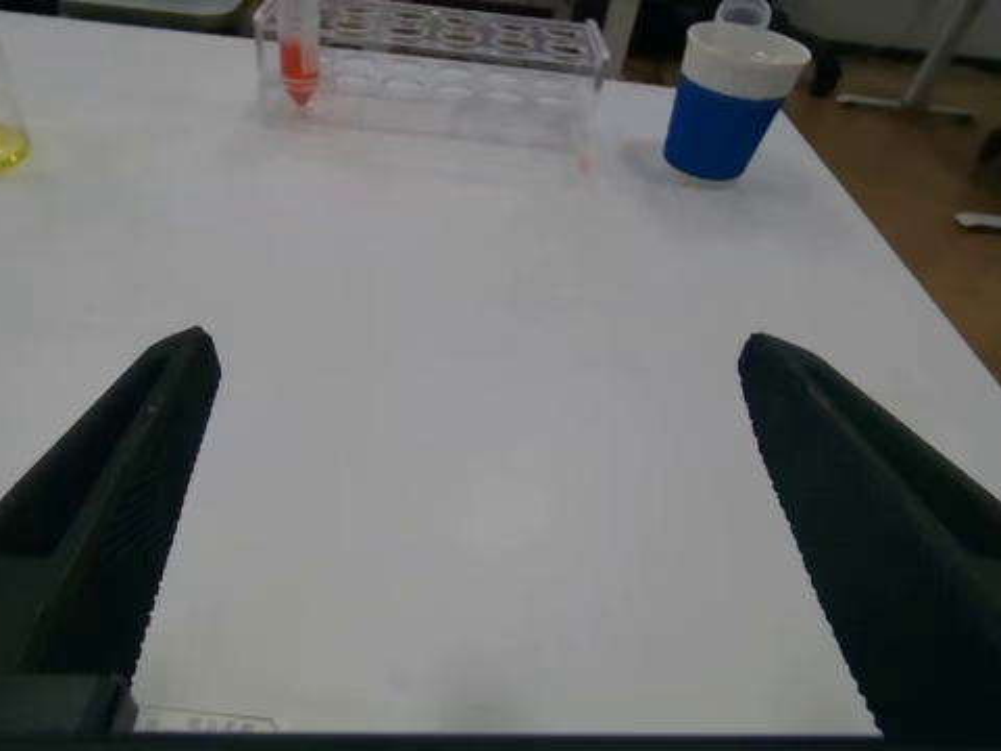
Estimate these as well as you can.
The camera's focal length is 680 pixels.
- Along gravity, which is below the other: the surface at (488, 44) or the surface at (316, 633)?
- It's the surface at (316, 633).
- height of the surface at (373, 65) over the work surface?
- Its height is 3.3 centimetres.
